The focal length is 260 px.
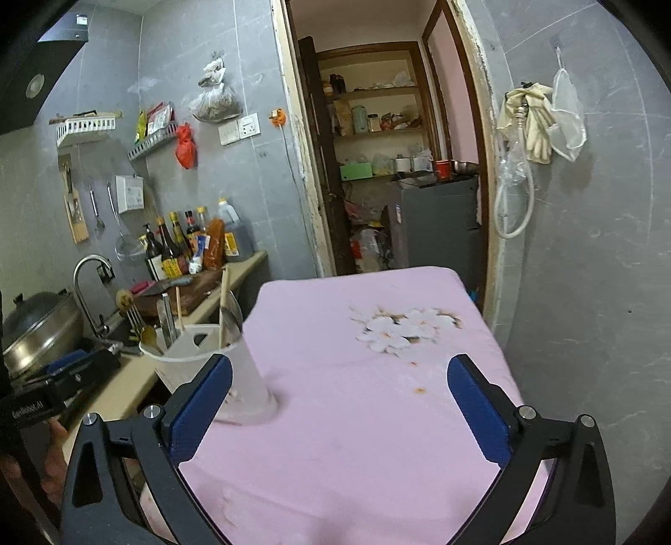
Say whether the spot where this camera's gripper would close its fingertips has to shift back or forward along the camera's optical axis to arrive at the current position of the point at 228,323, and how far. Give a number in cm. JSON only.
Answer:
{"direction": "forward", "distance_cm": 13.4}

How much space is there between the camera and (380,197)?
2039mm

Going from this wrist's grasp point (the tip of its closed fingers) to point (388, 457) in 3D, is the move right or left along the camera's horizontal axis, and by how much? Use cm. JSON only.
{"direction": "right", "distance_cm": 5.5}

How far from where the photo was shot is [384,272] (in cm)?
64.0

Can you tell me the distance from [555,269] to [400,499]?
85.1 cm

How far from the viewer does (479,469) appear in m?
0.185

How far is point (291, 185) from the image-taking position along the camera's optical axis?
896 mm

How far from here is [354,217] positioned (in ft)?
6.529

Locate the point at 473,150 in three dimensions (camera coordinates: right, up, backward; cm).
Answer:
(81.7, 79.3, -124.6)

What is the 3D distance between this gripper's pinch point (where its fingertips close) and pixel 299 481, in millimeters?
203

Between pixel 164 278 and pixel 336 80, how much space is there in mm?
1958

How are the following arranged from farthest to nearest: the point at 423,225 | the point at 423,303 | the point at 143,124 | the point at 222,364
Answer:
the point at 423,225 → the point at 143,124 → the point at 423,303 → the point at 222,364

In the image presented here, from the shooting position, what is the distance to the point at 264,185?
90.0 cm

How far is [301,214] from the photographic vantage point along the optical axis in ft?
3.099

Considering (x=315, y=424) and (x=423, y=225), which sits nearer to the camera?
(x=315, y=424)

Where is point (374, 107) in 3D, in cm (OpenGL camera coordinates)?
(31.9, 149.4, -181.7)

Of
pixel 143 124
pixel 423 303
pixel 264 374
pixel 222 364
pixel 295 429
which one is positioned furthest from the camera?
pixel 143 124

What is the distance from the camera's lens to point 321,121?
147.6 cm

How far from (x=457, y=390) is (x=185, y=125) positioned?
1.186 m

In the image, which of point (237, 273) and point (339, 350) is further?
point (237, 273)

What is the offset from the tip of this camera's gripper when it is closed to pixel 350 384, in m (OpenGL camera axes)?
(0.018, -0.108, -0.217)

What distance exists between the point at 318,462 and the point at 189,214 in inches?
40.93

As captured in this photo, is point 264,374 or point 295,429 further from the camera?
point 264,374

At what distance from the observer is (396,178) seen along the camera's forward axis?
1.900m

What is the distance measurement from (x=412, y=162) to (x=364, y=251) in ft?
2.773

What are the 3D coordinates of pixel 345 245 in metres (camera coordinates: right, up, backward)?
(0.056, 0.259, -1.784)

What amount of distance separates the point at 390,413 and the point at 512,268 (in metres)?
0.930
